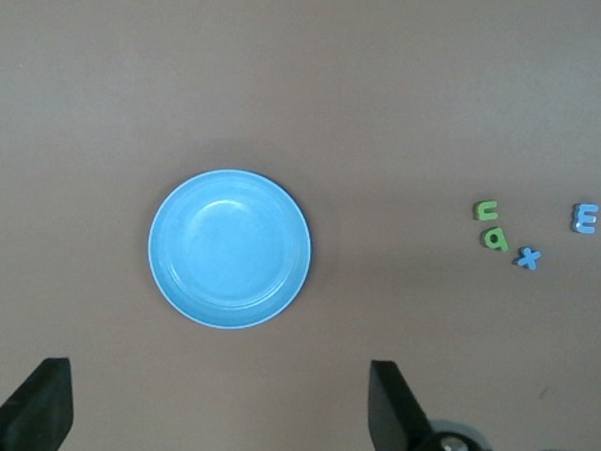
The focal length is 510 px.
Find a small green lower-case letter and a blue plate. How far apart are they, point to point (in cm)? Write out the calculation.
Small green lower-case letter: pixel (492, 237), depth ≈ 63.8 cm
Blue plate: pixel (228, 237), depth ≈ 63.9 cm
Offset across the image ≈ 33.4 cm
Depth offset = 63.9 − 63.8 = 0.1 cm
Straight-line distance = √(offset across the image² + depth offset²) = √(33.4² + 0.1²) = 33.4 cm
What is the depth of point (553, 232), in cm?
63.9
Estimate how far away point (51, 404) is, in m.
0.136
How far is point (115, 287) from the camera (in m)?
0.654
